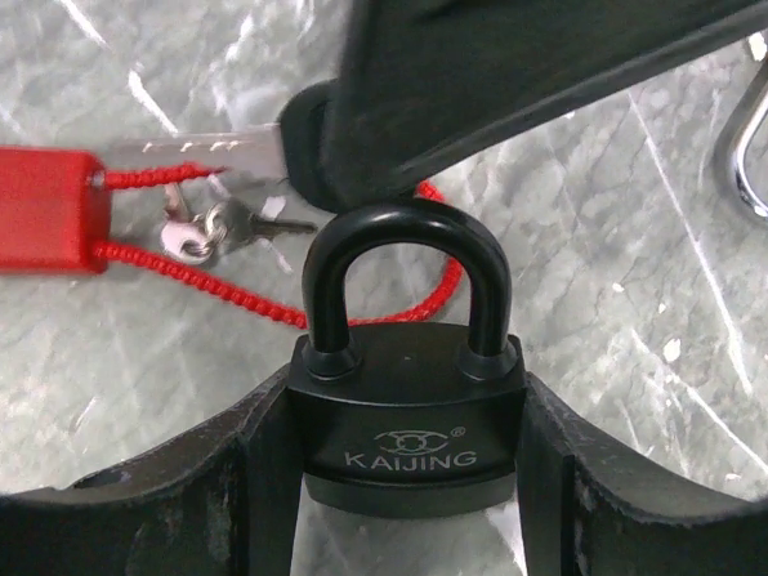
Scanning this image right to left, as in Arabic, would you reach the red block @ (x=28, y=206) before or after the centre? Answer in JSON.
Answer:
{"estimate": "after"}
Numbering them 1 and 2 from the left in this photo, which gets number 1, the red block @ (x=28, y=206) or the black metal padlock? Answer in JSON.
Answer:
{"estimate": "the red block"}
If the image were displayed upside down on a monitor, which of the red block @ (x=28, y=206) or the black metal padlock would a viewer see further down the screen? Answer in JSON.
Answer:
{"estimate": "the red block"}
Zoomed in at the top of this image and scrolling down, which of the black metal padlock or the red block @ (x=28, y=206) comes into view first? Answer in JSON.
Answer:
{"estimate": "the red block"}
